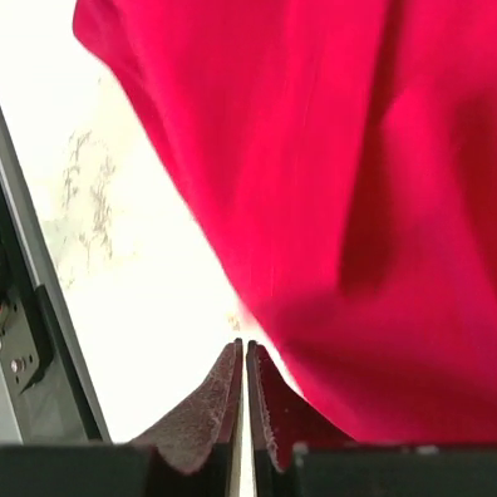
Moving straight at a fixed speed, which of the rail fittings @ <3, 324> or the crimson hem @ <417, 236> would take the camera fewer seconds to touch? the crimson hem
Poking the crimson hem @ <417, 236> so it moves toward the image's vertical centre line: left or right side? right
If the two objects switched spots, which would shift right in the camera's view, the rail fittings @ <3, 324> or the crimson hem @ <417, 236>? the rail fittings
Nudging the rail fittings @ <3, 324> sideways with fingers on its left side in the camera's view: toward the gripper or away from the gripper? toward the gripper
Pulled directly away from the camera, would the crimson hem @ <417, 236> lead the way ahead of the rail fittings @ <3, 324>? no
